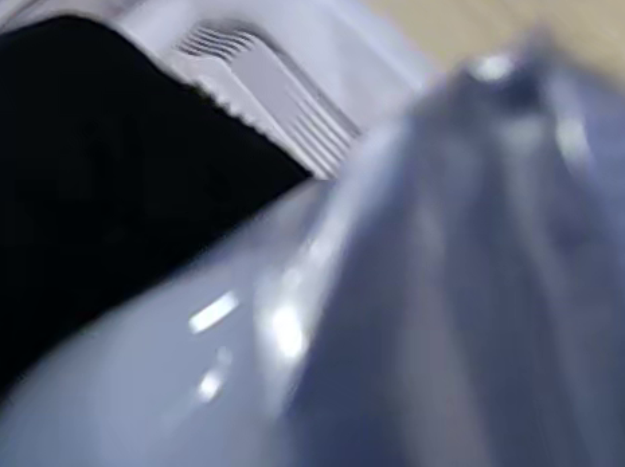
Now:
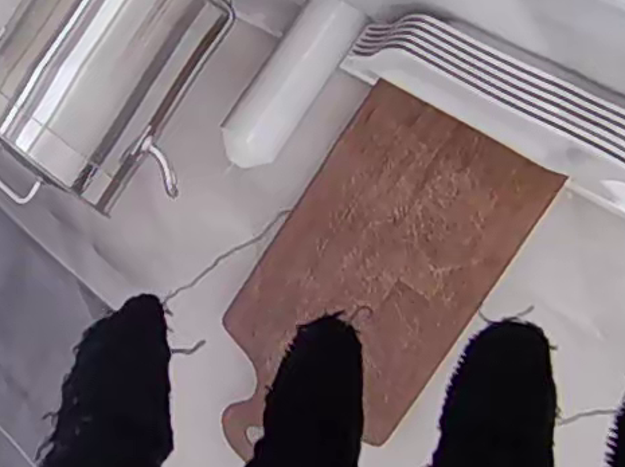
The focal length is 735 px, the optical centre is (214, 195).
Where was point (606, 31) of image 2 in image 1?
[389, 108]
